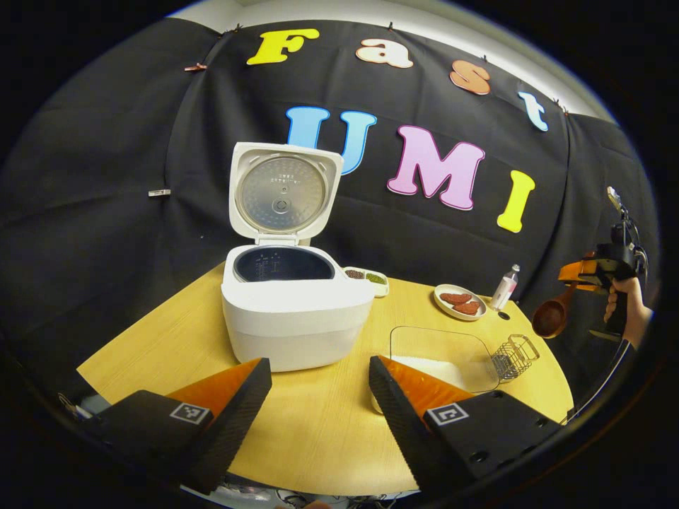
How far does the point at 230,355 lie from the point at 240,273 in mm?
181

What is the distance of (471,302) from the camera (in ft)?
2.25

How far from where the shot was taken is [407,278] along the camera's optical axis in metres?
0.88

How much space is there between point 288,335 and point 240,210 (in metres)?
0.33

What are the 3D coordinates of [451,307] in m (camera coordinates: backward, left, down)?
(-0.665, -0.375, 0.193)

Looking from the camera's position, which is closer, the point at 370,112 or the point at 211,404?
the point at 211,404

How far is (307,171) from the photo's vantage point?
1.509 feet

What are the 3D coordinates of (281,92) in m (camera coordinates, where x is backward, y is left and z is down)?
(-0.643, 0.204, -0.720)

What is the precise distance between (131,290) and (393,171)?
1167mm

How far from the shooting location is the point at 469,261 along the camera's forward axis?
0.82 m

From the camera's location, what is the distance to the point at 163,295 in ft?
2.67

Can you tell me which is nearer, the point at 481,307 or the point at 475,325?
the point at 475,325

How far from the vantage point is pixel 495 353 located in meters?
0.42

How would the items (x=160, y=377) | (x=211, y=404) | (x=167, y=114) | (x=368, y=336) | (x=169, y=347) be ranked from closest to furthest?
1. (x=211, y=404)
2. (x=160, y=377)
3. (x=169, y=347)
4. (x=368, y=336)
5. (x=167, y=114)

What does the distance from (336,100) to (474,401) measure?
0.94 metres

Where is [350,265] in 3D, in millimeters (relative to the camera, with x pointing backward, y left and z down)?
(-884, -44, 49)

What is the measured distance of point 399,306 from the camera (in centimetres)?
63.5

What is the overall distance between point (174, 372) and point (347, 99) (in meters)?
1.02

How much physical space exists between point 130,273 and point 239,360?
740mm

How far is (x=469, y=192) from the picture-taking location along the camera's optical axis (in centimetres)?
73.5

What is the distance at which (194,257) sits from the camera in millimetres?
860

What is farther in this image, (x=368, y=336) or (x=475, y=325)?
(x=475, y=325)

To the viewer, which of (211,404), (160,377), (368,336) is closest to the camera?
(211,404)
